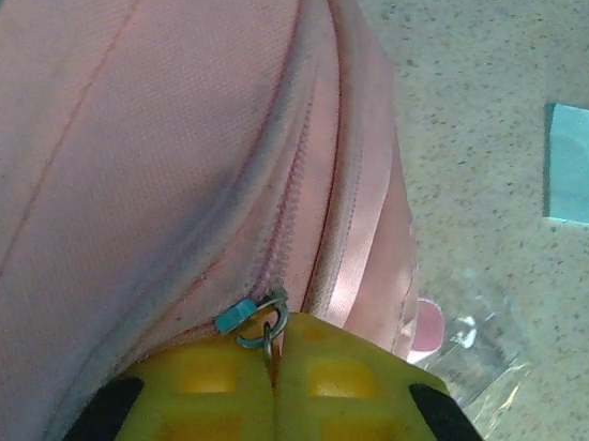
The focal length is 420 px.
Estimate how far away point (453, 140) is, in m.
0.252
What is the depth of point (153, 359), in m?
0.069
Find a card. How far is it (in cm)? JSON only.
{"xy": [578, 165], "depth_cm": 27.3}
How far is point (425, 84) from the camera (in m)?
0.251
